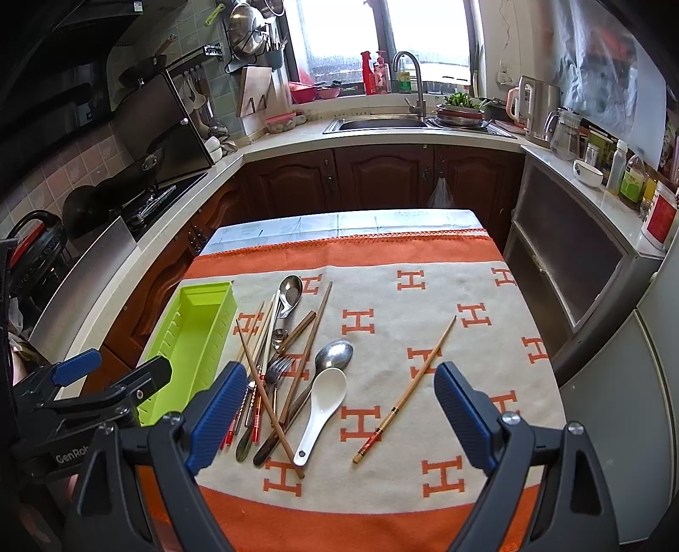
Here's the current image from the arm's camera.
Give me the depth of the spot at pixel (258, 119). 100.2cm from the camera.
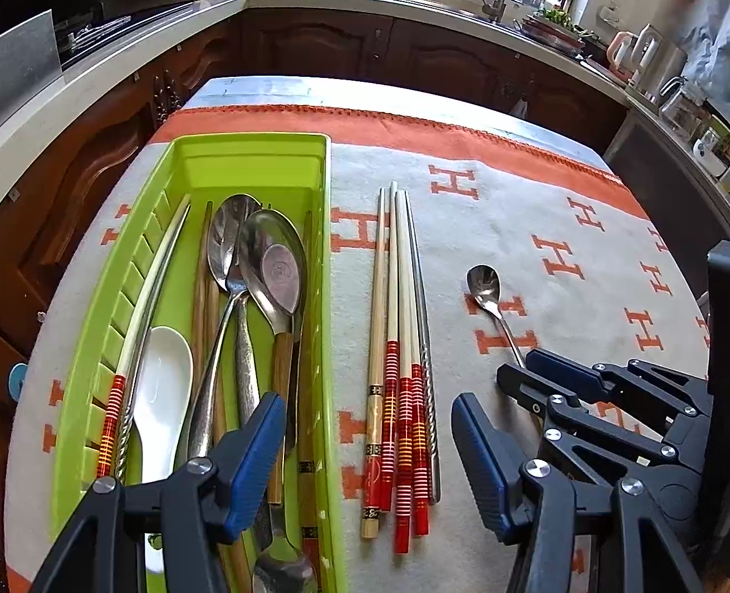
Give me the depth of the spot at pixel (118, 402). 12.8cm from the camera.
